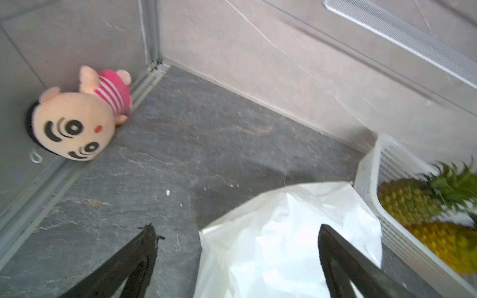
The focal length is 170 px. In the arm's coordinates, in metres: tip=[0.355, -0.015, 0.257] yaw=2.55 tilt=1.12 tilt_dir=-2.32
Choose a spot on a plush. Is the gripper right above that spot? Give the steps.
Plush: pixel (72, 121)
Spot straight below the gripper: (194, 258)
Gap right in the image ≈ -0.219 m
Gap up in the image ≈ 0.161 m
Image right, in the arm's axes = (cos(yaw), sin(yaw)) = (cos(2.55), sin(2.55)) = (-0.830, 0.558)
Image up, in the arm's axes = (-sin(yaw), cos(yaw)) = (-0.558, -0.830)
Move = gap right · image right + gap up · image up = -0.219 · (-0.830, 0.558) + 0.161 · (-0.558, -0.830) = (0.092, -0.256) m
Target = tip + move = (0.355, -0.015) + (0.092, -0.256) = (0.447, -0.271) m
Distance to move = √(0.092² + (-0.256)²) = 0.272 m
Lined up (within 0.02 m)? 0.272 ≥ 0.02, so no
